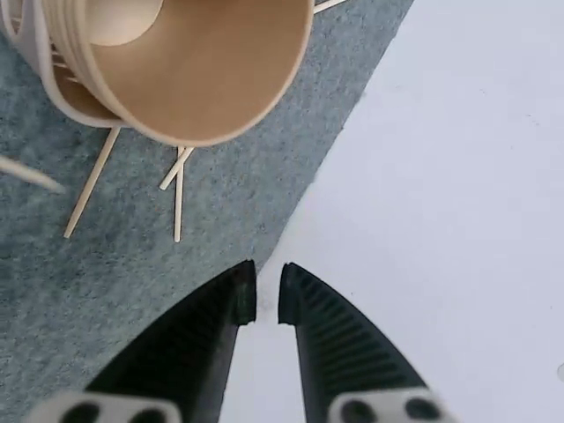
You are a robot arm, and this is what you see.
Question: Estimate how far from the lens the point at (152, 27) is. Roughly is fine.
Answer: 0.16 m

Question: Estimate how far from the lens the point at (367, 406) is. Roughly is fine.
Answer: 0.08 m

